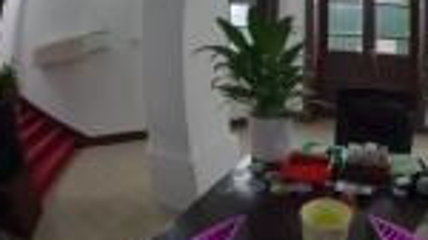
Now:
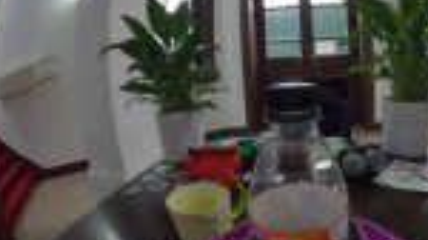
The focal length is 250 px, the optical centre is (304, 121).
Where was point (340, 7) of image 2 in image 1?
[404, 7]
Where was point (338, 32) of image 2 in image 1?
[399, 32]
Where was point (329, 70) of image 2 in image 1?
[388, 68]
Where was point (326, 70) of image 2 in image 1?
[385, 68]
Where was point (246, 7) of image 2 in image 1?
out of view
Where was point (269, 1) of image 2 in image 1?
out of view
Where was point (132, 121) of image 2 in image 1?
[203, 106]
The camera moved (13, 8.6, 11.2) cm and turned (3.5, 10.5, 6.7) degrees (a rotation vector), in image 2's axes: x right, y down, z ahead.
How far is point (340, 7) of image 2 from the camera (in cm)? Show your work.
Match in image 1: (404, 7)
Lens distortion: too large to triangulate
Estimated depth ≈ 348.2 cm
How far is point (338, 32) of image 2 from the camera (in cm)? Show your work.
Match in image 1: (399, 32)
Lens distortion: too large to triangulate
Estimated depth ≈ 358.2 cm
